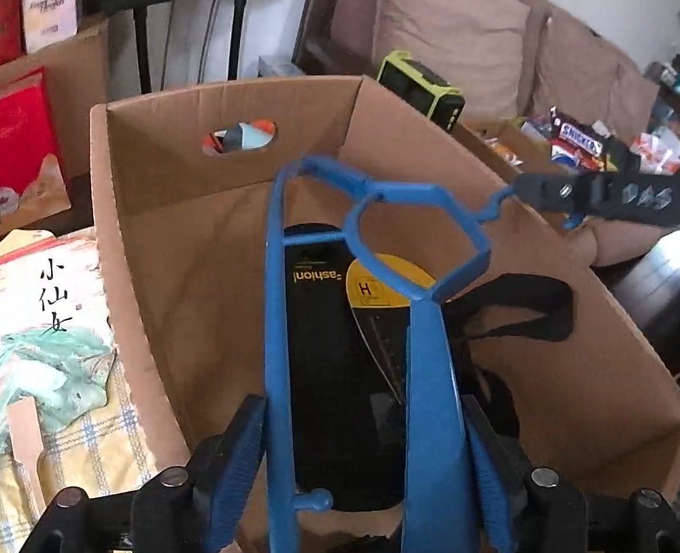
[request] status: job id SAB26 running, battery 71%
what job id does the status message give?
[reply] the job id is SAB26.
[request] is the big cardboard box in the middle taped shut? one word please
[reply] no
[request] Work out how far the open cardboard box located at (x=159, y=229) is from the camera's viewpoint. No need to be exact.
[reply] 29 cm.
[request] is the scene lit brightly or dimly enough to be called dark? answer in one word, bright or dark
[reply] bright
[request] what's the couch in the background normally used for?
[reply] it's normally used for sitting or lounging on.
